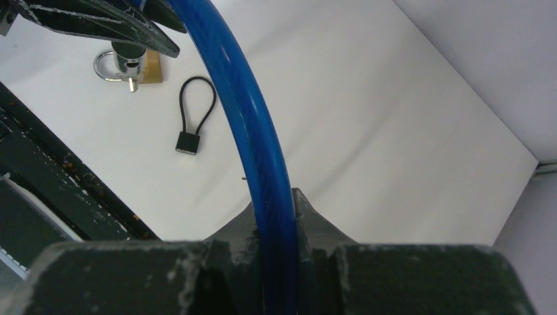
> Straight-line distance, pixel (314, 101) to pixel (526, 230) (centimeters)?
roughly 54.8 centimeters
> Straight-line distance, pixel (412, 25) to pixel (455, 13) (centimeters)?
roughly 8.9 centimeters
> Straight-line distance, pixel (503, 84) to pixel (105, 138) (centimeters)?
roughly 80.7 centimeters
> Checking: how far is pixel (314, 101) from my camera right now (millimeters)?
Maybe 551 millimeters.
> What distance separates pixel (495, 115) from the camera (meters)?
Approximately 0.674 meters.
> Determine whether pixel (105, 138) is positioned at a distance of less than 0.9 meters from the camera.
Yes
